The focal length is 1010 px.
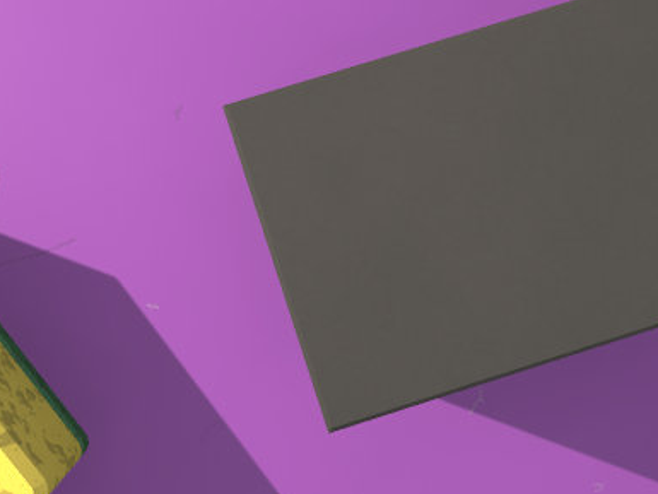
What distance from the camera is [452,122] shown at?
14.5 centimetres

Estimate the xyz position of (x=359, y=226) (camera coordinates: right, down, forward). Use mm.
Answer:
(4, -3, 146)

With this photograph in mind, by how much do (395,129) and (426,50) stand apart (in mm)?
12

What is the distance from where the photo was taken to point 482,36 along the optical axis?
144mm

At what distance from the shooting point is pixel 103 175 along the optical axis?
0.700 feet

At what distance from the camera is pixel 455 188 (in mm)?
146

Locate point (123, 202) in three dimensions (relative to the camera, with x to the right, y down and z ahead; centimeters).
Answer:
(-4.2, -0.9, 21.4)

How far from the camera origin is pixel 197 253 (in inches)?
8.45

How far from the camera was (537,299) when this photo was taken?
0.15 m

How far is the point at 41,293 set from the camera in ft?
0.70

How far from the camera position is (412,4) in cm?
21.2

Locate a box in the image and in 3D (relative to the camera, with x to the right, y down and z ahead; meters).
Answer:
[547,183], at (0.032, -0.009, 0.146)
